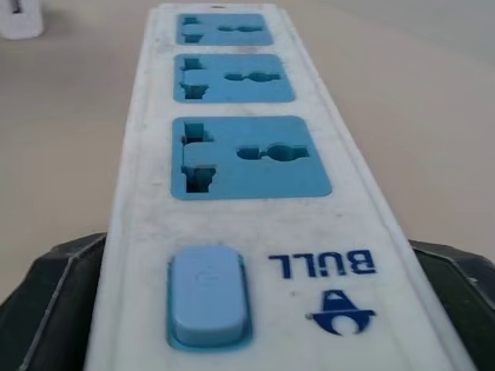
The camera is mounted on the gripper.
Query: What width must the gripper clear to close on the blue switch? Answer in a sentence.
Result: Side to side, the width of the blue switch is about 0.011 meters.
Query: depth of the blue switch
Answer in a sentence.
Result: The depth of the blue switch is 0.065 meters.
